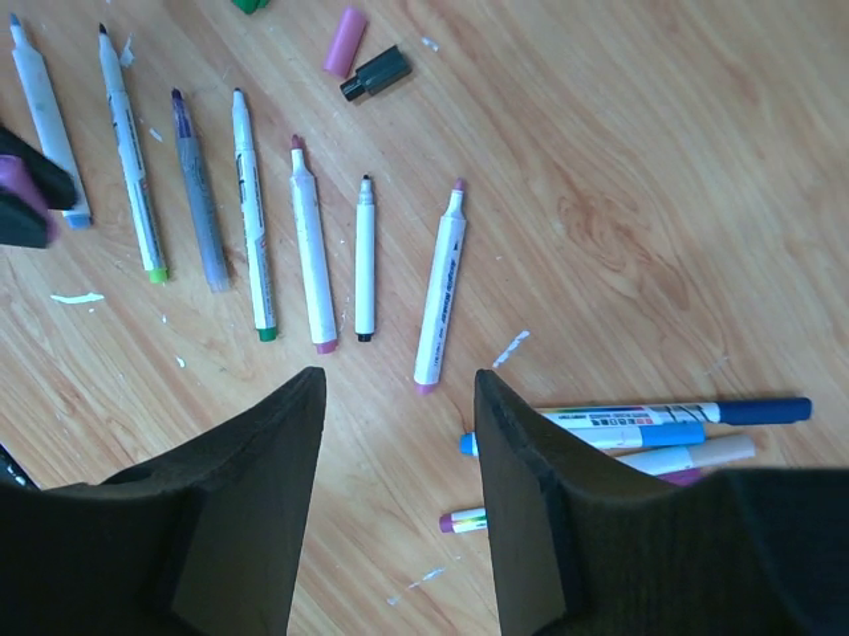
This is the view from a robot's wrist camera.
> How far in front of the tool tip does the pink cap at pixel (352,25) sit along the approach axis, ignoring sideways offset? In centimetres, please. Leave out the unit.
18.1
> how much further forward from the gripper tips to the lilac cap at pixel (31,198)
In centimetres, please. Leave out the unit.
5.7
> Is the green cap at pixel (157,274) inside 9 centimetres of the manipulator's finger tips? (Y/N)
N
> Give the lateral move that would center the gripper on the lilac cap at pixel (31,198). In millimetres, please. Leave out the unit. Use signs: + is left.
122
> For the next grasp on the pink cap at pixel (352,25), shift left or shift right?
left
